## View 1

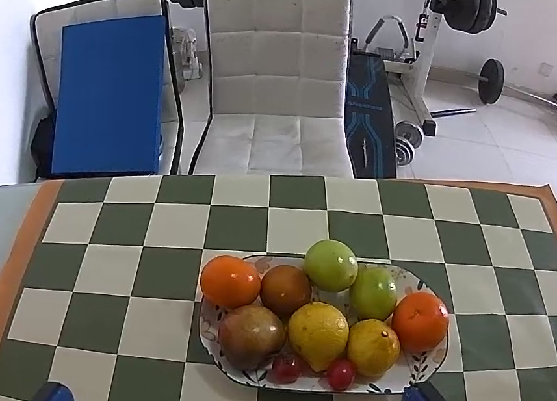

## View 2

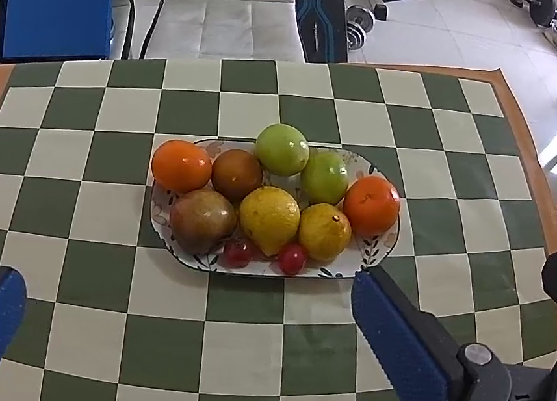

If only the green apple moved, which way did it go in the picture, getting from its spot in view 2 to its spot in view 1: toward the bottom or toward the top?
toward the bottom
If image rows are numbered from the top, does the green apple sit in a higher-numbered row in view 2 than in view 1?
no
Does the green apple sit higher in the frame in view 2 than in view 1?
yes
